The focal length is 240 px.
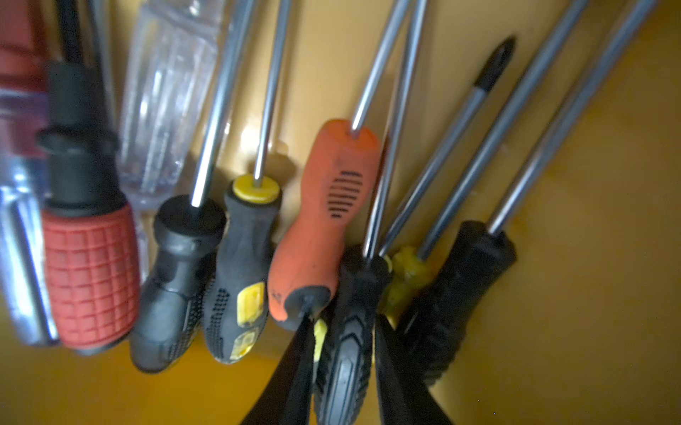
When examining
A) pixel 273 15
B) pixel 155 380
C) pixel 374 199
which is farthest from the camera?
pixel 155 380

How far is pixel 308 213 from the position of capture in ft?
0.252

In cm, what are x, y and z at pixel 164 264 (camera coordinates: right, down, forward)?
(-5.9, 1.9, 8.1)

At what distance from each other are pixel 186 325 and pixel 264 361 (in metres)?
0.053

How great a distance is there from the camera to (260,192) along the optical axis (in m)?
0.079

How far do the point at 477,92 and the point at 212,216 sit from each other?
0.300ft

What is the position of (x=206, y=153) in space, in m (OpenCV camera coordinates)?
(-0.041, -0.015, 0.074)

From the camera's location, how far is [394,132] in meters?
0.073

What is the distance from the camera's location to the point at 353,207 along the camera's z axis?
0.076 meters

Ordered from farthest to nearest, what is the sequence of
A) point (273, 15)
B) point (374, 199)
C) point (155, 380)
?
point (155, 380)
point (374, 199)
point (273, 15)

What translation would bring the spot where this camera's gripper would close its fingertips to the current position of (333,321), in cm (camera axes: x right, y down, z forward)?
(-0.3, -1.0, -0.5)

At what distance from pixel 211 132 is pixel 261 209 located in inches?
1.01

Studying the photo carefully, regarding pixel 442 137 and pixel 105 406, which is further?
pixel 105 406

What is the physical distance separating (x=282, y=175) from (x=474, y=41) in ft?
0.223

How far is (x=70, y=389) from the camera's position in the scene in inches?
3.75

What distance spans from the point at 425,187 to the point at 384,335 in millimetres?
50

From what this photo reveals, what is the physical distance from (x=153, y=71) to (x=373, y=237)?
0.262ft

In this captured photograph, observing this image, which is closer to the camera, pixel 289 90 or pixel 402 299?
pixel 289 90

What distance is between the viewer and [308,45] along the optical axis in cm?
6.5

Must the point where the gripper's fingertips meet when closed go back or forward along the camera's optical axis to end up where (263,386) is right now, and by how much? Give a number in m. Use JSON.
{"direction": "forward", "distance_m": 0.024}

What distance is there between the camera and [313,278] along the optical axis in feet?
0.274

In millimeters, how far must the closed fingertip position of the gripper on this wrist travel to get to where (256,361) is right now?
59

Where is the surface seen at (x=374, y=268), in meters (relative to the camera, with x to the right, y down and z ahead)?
(0.012, 0.021, 0.084)

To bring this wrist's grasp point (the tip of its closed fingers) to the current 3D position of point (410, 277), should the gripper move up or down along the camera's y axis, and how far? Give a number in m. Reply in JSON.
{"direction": "up", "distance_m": 0.025}

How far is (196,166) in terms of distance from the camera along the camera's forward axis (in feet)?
0.252

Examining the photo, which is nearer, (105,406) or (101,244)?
(101,244)

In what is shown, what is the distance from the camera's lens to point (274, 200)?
0.269ft
